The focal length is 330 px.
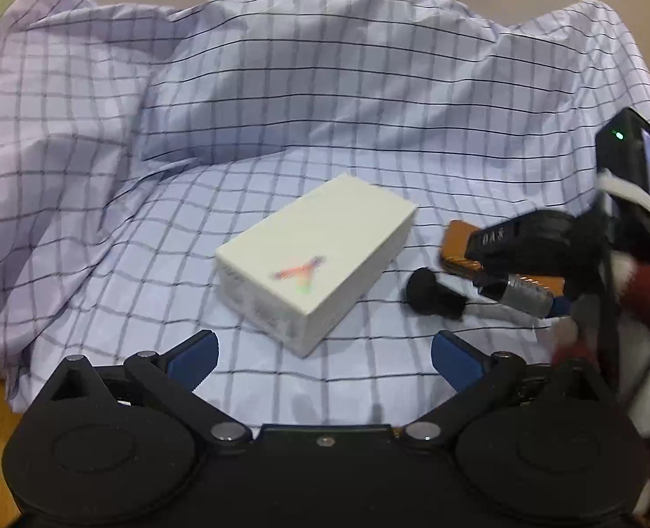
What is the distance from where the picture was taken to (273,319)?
229mm

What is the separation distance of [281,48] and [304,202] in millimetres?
229

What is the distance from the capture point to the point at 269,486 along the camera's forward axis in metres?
0.046

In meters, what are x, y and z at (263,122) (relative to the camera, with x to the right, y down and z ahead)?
(-0.085, -0.195, 0.419)

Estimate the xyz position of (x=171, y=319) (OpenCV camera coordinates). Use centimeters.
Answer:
(-12.7, 4.7, 24.9)

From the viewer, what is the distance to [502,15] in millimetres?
366

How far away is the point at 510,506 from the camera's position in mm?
35

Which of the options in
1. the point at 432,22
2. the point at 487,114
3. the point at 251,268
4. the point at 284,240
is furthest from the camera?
the point at 487,114

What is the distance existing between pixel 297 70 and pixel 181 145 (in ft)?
0.614

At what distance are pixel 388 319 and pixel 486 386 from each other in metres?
0.196

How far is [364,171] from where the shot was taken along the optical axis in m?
0.450

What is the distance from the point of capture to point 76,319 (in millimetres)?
233

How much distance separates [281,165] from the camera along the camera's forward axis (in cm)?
43.9

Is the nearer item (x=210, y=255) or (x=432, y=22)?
(x=210, y=255)

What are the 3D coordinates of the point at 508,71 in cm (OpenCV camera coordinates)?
(26.9, -28.1, 36.8)

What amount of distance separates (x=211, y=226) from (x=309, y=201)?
120 mm

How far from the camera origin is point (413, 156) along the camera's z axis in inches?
18.41

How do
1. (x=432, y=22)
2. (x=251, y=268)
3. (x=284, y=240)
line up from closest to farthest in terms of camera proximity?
(x=251, y=268)
(x=284, y=240)
(x=432, y=22)

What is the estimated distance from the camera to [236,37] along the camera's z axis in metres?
0.336

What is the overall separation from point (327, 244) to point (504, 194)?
346 mm

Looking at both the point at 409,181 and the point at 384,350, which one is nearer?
the point at 384,350

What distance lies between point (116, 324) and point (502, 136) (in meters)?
0.547

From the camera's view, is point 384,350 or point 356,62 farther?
point 356,62
